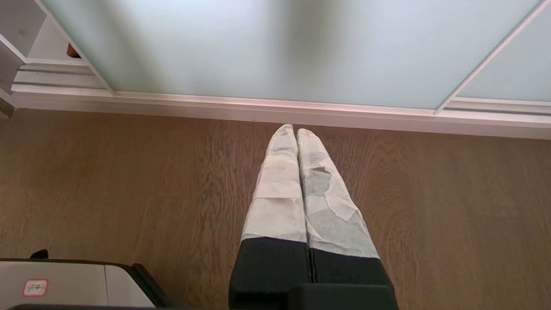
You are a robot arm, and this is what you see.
- d(the wooden floor seen at <103, 180>, the spot at pixel <134, 44>): 35.7 cm
- the spot at pixel <462, 217> distance to camera: 77.1 cm
- the wooden floor seen at <103, 180> distance from lens: 75.3 cm
- sensor-to-spot at pixel <202, 94> distance: 76.1 cm
- the spot at pixel <134, 44> depth from viewpoint: 60.5 cm
- lens-to-spot at pixel <324, 24> distance: 54.3 cm
- the spot at pixel <505, 200> depth (from camera): 79.4 cm
